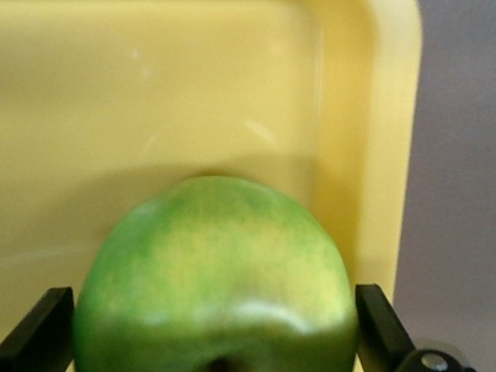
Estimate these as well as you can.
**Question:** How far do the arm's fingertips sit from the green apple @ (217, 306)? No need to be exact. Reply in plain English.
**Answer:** Straight-line range from the fingertips to the green apple @ (217, 306): 2 in.

